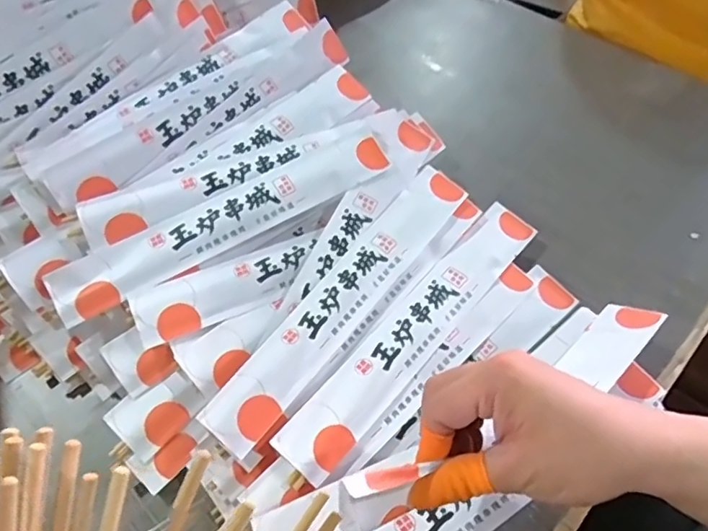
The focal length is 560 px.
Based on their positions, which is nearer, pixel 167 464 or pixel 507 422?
pixel 507 422

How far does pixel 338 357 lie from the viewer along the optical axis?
0.41 metres

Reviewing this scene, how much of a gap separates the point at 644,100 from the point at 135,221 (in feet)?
1.71

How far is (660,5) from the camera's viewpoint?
0.70m

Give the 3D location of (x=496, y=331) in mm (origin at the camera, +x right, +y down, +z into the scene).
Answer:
(112, 52, 441)

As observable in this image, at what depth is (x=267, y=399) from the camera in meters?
0.39

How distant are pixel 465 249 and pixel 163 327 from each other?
0.25 m

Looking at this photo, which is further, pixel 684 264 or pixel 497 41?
pixel 497 41

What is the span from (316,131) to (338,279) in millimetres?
144

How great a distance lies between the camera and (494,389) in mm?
284

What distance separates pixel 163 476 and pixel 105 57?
1.126ft

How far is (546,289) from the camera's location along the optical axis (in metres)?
0.46

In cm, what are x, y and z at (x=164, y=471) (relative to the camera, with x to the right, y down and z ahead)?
(-13.1, 14.3, 39.0)

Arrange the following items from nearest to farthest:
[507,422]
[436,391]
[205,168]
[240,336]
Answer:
[507,422]
[436,391]
[240,336]
[205,168]

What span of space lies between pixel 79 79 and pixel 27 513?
1.244ft

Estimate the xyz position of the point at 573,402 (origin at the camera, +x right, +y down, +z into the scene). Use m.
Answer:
(0.109, 0.068, 0.279)

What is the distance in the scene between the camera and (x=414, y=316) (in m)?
0.43

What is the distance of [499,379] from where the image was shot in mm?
285

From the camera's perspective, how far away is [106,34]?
478 millimetres

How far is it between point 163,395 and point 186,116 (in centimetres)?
23.0

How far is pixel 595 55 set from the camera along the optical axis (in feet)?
2.11

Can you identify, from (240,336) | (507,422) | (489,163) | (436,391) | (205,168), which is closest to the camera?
(507,422)

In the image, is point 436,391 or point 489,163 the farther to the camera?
point 489,163
